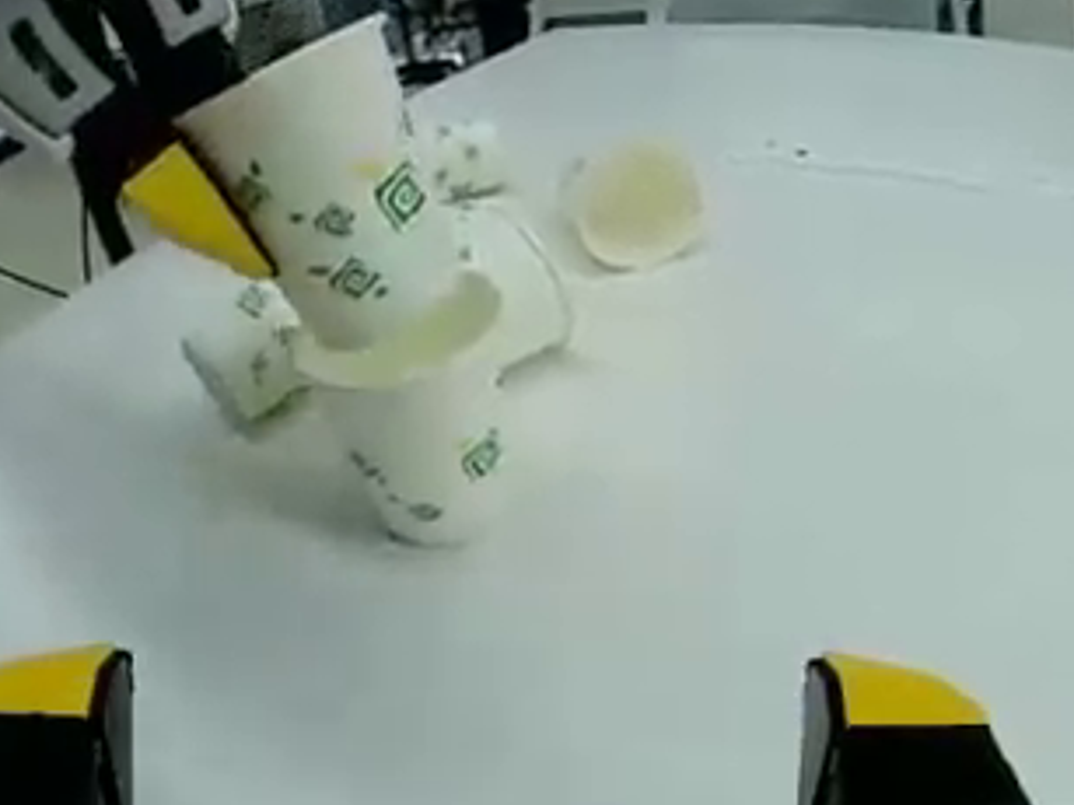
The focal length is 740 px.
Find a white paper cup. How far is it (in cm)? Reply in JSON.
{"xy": [236, 351], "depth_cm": 33.4}
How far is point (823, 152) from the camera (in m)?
0.533
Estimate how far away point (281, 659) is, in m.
0.228
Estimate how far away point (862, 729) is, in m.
0.074
